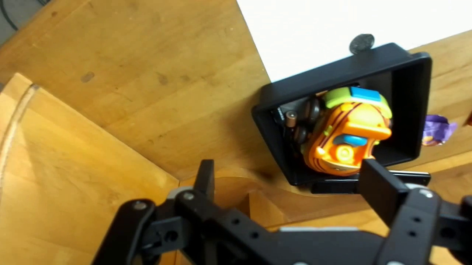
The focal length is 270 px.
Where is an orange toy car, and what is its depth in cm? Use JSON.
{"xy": [353, 126], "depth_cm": 27.1}
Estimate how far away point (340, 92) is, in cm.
29.2
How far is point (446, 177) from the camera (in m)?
0.44
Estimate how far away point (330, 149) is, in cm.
31.8
